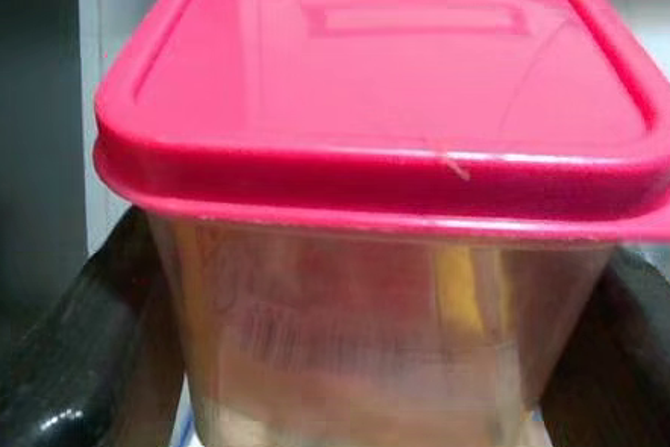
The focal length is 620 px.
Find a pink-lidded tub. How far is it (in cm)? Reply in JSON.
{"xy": [390, 134], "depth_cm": 5.7}
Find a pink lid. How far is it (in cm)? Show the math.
Pixel: (343, 68)
Edge pixels: (117, 59), (667, 82)
Size in the image = √((667 - 117)² + (82 - 59)²) = 550 px
Physical size ≈ 5.9 cm
Depth = focal length · physical size / size in the image = 620 · 5.9 / 550 = 6.7 cm
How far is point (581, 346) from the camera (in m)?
0.073
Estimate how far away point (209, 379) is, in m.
0.083
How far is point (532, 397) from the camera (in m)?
0.079
